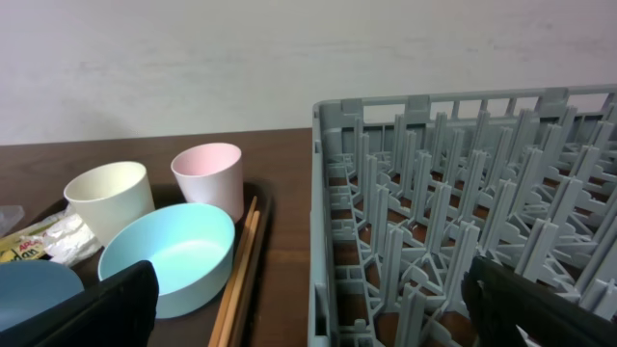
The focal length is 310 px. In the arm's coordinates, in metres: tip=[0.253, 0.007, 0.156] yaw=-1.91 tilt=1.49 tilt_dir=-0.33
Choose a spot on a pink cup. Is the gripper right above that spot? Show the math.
Pink cup: at (217, 187)
Where the gripper would land: below the image
Gap right in the image ~ -0.104 m
Gap up in the image ~ 0.215 m
Image right, in the arm's axes = (cos(yaw), sin(yaw)) = (cos(-1.91), sin(-1.91)) = (-0.333, -0.943)
Image up, in the arm's axes = (-sin(yaw), cos(yaw)) = (0.943, -0.333)
Move = gap right * image right + gap up * image up = -0.104 * (-0.333, -0.943) + 0.215 * (0.943, -0.333) = (0.237, 0.026) m
Target = tip + move = (0.253, 0.007) + (0.237, 0.026) = (0.490, 0.033) m
Length of the move = sqrt(0.237**2 + 0.026**2) = 0.238 m
Lined up (within 0.02 m)? 0.238 >= 0.02, so no
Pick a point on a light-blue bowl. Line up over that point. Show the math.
Light-blue bowl: at (178, 237)
Where the gripper would land: below the image
Gap right in the image ~ -0.151 m
Gap up in the image ~ 0.191 m
Image right, in the arm's axes = (cos(yaw), sin(yaw)) = (cos(-1.91), sin(-1.91)) = (-0.333, -0.943)
Image up, in the arm's axes = (-sin(yaw), cos(yaw)) = (0.943, -0.333)
Move = gap right * image right + gap up * image up = -0.151 * (-0.333, -0.943) + 0.191 * (0.943, -0.333) = (0.230, 0.079) m
Target = tip + move = (0.253, 0.007) + (0.230, 0.079) = (0.483, 0.086) m
Length of the move = sqrt(0.230**2 + 0.079**2) = 0.243 m
Already lined up (within 0.02 m)? 0.243 >= 0.02, so no
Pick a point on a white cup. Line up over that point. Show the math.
White cup: at (106, 213)
Where the gripper would land: below the image
Gap right in the image ~ -0.204 m
Gap up in the image ~ 0.176 m
Image right, in the arm's axes = (cos(yaw), sin(yaw)) = (cos(-1.91), sin(-1.91)) = (-0.333, -0.943)
Image up, in the arm's axes = (-sin(yaw), cos(yaw)) = (0.943, -0.333)
Move = gap right * image right + gap up * image up = -0.204 * (-0.333, -0.943) + 0.176 * (0.943, -0.333) = (0.234, 0.134) m
Target = tip + move = (0.253, 0.007) + (0.234, 0.134) = (0.487, 0.141) m
Length of the move = sqrt(0.234**2 + 0.134**2) = 0.270 m
Already lined up (within 0.02 m)? 0.270 >= 0.02, so no
